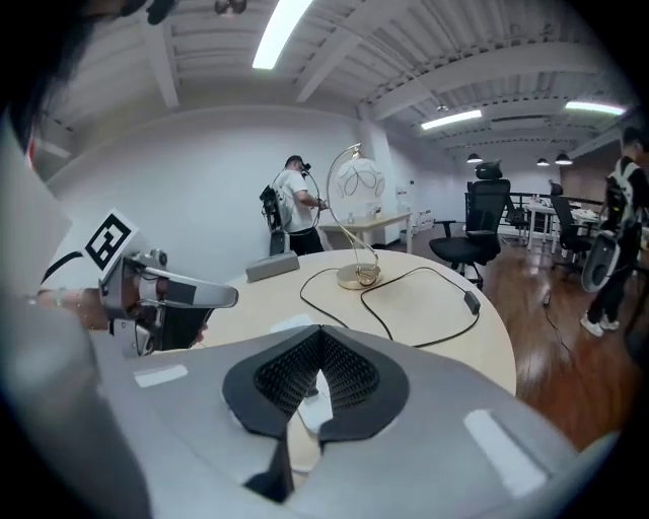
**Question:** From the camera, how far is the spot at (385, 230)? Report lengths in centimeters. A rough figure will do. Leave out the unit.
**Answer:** 274

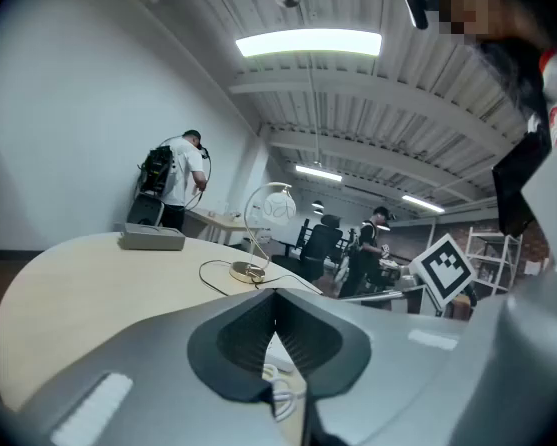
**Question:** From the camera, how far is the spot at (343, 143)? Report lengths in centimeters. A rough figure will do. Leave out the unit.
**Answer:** 274

